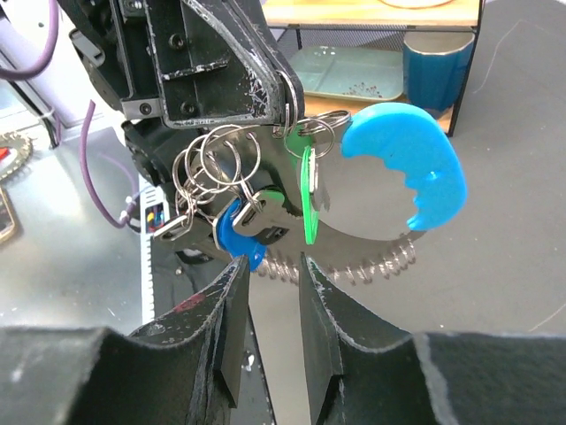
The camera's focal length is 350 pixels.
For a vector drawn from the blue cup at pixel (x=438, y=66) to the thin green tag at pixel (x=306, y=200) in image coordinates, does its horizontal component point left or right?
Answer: Left.
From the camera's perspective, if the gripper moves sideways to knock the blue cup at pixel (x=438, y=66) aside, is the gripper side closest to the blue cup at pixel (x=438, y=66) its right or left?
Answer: Right.
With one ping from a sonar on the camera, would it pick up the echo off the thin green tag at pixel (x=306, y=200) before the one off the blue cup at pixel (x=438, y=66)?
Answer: Yes.
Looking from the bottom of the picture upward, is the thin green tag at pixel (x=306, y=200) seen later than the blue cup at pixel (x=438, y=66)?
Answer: No.
